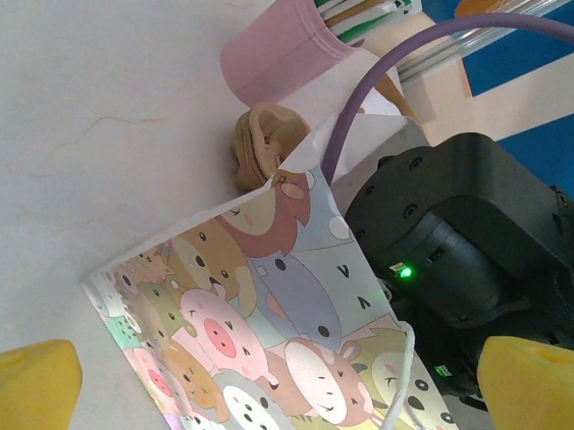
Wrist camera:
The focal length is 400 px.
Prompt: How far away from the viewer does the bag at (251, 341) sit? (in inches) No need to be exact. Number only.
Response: 9

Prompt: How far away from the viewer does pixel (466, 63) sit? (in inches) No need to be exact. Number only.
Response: 35

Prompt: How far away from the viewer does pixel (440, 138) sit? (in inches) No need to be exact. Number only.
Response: 36

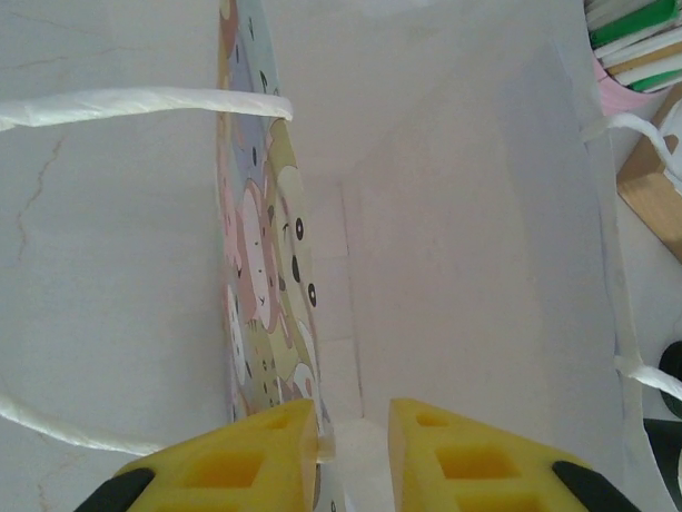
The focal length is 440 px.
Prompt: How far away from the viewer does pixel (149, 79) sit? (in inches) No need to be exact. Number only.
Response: 14

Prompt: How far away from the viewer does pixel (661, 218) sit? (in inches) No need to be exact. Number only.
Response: 19

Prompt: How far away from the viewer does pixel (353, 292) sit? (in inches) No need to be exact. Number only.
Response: 15

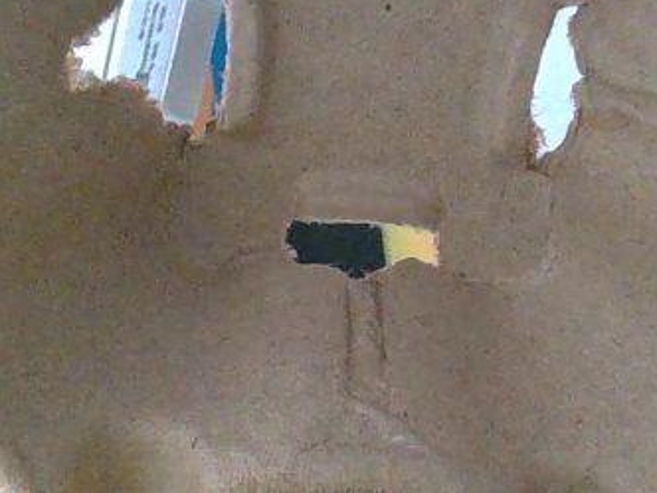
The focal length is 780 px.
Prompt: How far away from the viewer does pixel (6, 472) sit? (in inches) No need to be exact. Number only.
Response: 3

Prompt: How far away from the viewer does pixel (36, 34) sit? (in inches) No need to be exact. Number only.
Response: 3

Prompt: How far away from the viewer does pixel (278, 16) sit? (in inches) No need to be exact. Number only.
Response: 4

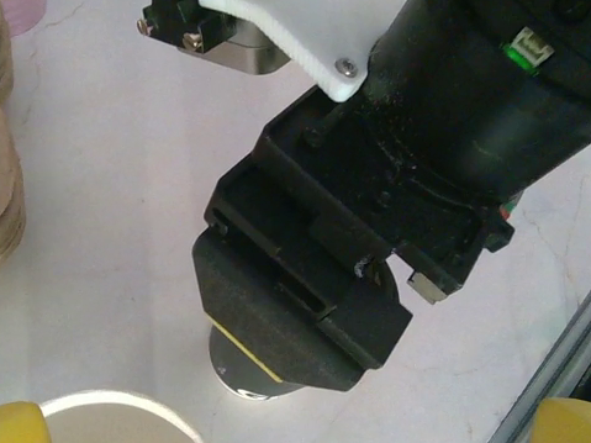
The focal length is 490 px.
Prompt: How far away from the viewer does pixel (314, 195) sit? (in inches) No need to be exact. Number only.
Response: 5

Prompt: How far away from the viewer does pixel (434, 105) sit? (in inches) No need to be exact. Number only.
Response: 4

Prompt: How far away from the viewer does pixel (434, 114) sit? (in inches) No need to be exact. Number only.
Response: 4

